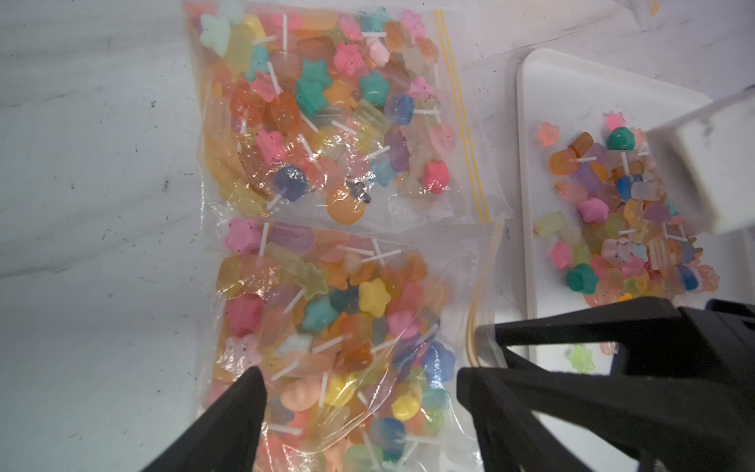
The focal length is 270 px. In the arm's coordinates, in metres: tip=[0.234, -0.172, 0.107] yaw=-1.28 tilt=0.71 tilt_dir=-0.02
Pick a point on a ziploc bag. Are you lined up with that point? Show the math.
Ziploc bag: pixel (342, 310)
Spot straight below the gripper: (342, 343)
Gap right in the picture ≈ -0.001 m
Gap up in the picture ≈ 0.019 m
Picture right, in the arm's axes = (cos(yaw), sin(yaw)) = (cos(-1.28), sin(-1.28)) = (0.287, -0.958)
Picture up, in the arm's axes = (-sin(yaw), cos(yaw)) = (0.958, 0.287)
Move = gap right · picture right + gap up · picture up = -0.001 · (0.287, -0.958) + 0.019 · (0.958, 0.287) = (0.018, 0.006) m
New position = tip + move = (0.234, -0.172) + (0.018, 0.006) = (0.252, -0.166) m
Length of the move = √(0.018² + 0.006²) = 0.019 m
Lined up (within 0.02 m)? 0.019 < 0.02, so yes
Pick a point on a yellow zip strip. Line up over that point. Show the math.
Yellow zip strip: pixel (452, 91)
Spot straight below the gripper: (342, 343)
Gap right in the picture ≈ 0.093 m
Gap up in the picture ≈ 0.187 m
Picture right, in the arm's axes = (cos(yaw), sin(yaw)) = (cos(-1.28), sin(-1.28)) = (0.287, -0.958)
Picture up, in the arm's axes = (-sin(yaw), cos(yaw)) = (0.958, 0.287)
Move = gap right · picture right + gap up · picture up = 0.093 · (0.287, -0.958) + 0.187 · (0.958, 0.287) = (0.206, -0.035) m
New position = tip + move = (0.234, -0.172) + (0.206, -0.035) = (0.440, -0.207) m
Length of the move = √(0.206² + (-0.035)²) = 0.209 m
Already lined up (within 0.02 m)? 0.209 ≥ 0.02, so no
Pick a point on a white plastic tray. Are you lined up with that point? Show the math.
White plastic tray: pixel (570, 91)
Spot straight below the gripper: (342, 343)
Gap right in the picture ≈ 0.221 m
Gap up in the picture ≈ 0.208 m
Picture right, in the arm's axes = (cos(yaw), sin(yaw)) = (cos(-1.28), sin(-1.28)) = (0.287, -0.958)
Picture up, in the arm's axes = (-sin(yaw), cos(yaw)) = (0.958, 0.287)
Move = gap right · picture right + gap up · picture up = 0.221 · (0.287, -0.958) + 0.208 · (0.958, 0.287) = (0.263, -0.152) m
New position = tip + move = (0.234, -0.172) + (0.263, -0.152) = (0.497, -0.324) m
Length of the move = √(0.263² + (-0.152)²) = 0.304 m
Lined up (within 0.02 m)? 0.304 ≥ 0.02, so no
